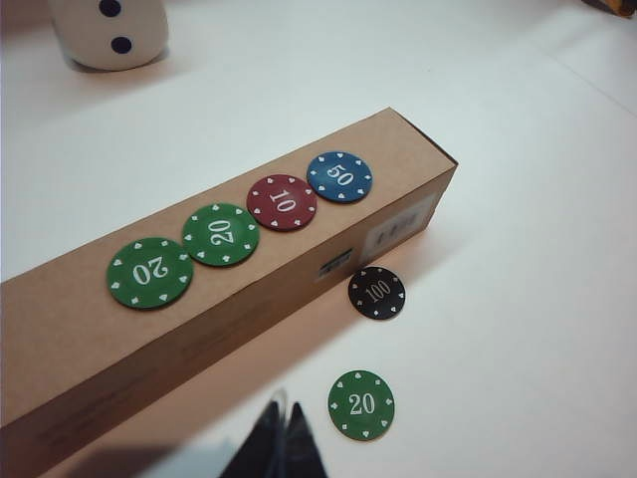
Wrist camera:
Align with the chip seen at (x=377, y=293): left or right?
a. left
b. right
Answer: b
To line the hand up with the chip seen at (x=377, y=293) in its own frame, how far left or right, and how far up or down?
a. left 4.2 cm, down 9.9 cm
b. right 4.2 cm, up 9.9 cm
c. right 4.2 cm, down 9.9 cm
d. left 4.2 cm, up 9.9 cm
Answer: c
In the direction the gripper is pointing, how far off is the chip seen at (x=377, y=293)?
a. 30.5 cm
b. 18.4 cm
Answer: b
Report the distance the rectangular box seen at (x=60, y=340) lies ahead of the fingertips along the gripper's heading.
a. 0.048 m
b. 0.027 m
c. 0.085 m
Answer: c
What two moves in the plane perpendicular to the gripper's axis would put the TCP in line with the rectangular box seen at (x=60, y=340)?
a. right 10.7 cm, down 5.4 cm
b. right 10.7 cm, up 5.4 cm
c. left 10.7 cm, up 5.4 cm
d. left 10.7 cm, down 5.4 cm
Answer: d
